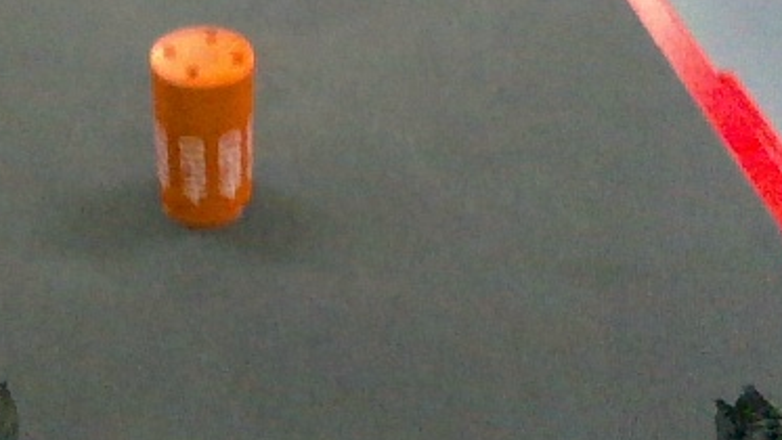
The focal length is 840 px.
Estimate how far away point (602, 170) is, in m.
0.44
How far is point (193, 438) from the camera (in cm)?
30.2
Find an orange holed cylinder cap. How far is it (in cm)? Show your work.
Position in the image: (200, 63)
Edges: (199, 28), (213, 225)
Apparent size = √((213 - 199)² + (225 - 28)²) = 197 px
Real size ≈ 8.9 cm
Depth = focal length · real size / apparent size = 840 · 8.9 / 197 = 37.9 cm
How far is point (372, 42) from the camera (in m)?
0.54
